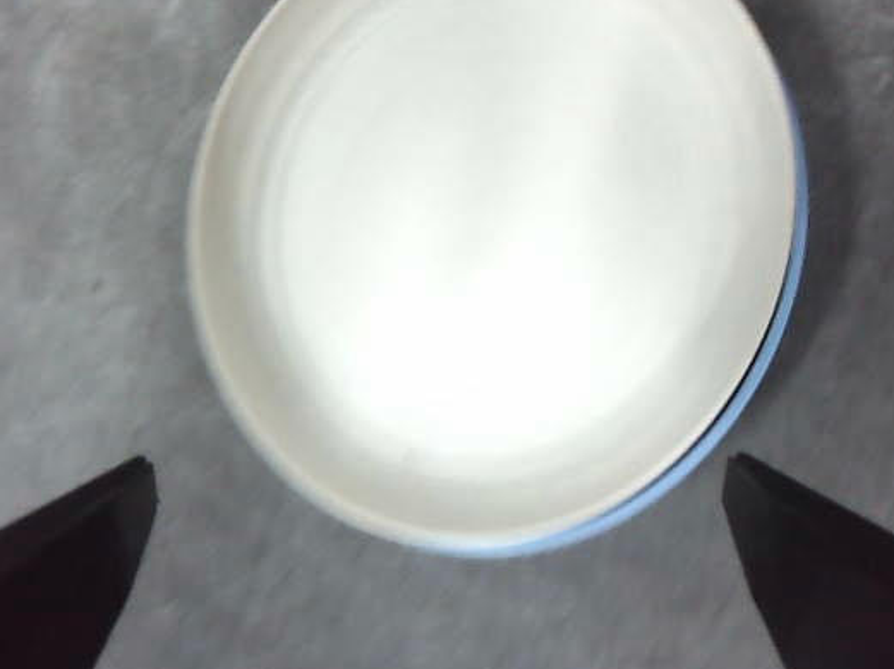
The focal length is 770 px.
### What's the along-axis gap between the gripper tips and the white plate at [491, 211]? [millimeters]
155

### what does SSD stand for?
Solid-state drive

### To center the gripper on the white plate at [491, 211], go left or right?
right

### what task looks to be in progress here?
Probably moving the gripper in to pick up or handle the dishware.

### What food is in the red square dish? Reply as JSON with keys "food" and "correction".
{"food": null, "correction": "The dish is white and round, not red and square, and it has no food in it."}

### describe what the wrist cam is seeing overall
A round white dish, empty, fills most of the view, with a light blue rim showing along its lower right side. It sits on a mottled grey surface. Two dark gripper fingers poke in from the bottom corners.

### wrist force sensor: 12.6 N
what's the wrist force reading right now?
12.6 N

